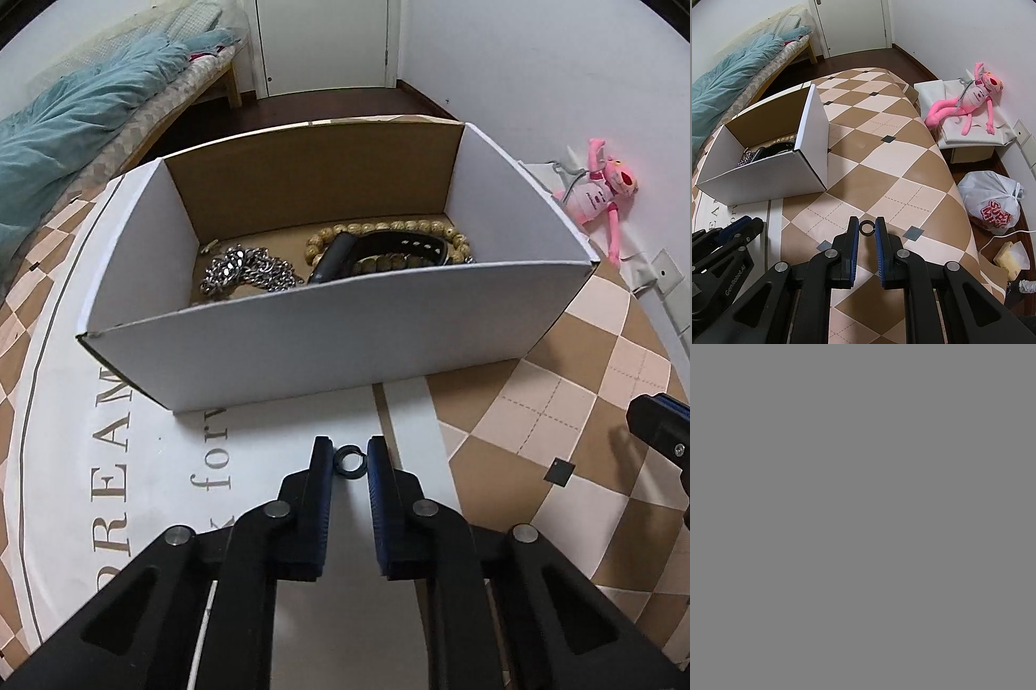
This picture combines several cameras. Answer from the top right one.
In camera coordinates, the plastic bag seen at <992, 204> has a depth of 39 cm.
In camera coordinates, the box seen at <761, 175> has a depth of 14 cm.
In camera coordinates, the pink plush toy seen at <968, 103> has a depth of 54 cm.
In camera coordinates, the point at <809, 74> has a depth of 154 cm.
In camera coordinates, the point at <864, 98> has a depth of 27 cm.
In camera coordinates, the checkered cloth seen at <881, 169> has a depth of 18 cm.
